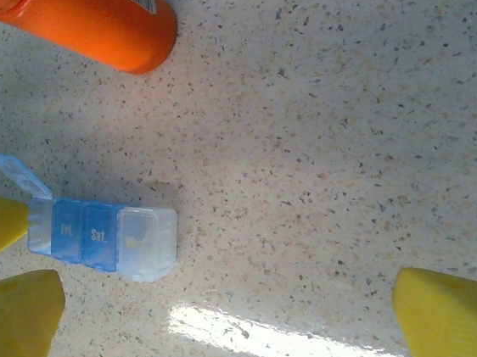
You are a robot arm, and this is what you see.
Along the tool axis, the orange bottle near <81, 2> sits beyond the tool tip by 9.3 cm.
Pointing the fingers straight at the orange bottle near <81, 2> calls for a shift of 6.4 cm left and 7.1 cm up.
